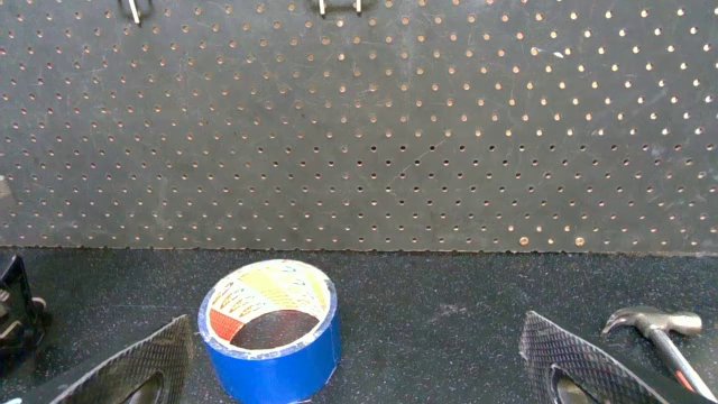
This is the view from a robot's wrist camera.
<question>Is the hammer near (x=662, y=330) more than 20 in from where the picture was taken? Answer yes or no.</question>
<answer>no</answer>
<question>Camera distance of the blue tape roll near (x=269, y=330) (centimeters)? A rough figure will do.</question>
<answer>29</answer>
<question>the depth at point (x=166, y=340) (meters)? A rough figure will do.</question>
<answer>0.08</answer>
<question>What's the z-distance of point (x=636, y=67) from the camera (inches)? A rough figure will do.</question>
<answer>11</answer>
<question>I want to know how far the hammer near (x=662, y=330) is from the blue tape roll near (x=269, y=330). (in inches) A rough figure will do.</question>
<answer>11</answer>
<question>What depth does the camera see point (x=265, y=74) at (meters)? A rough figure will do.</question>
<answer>0.31</answer>
